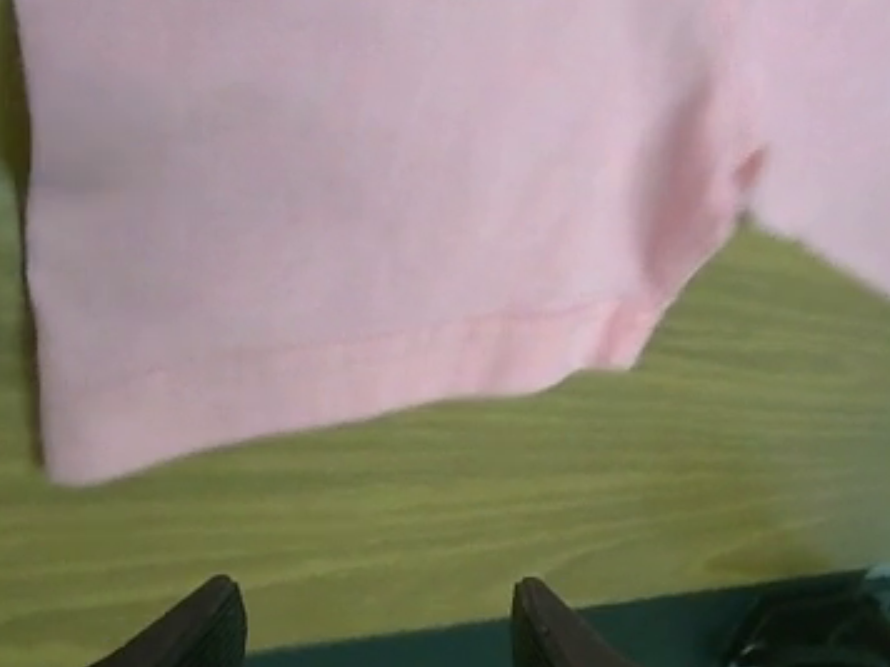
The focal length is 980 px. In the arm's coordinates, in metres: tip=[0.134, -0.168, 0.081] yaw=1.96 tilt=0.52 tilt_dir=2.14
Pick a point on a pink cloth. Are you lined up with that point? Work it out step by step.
Pink cloth: at (391, 141)
Going straight down, the gripper lands at: (186, 313)
Gap right in the image ≈ 0.050 m
Gap up in the image ≈ 0.024 m
Image right, in the arm's axes = (cos(yaw), sin(yaw)) = (cos(1.96), sin(1.96)) = (-0.379, 0.925)
Image up, in the arm's axes = (-sin(yaw), cos(yaw)) = (-0.925, -0.379)
Move = gap right × image right + gap up × image up = 0.050 × (-0.379, 0.925) + 0.024 × (-0.925, -0.379) = (-0.041, 0.037) m
New position = tip + move = (0.134, -0.168) + (-0.041, 0.037) = (0.093, -0.131) m
Length of the move = √((-0.041)² + 0.037²) = 0.055 m
Lined up (within 0.02 m)? 0.055 ≥ 0.02, so no
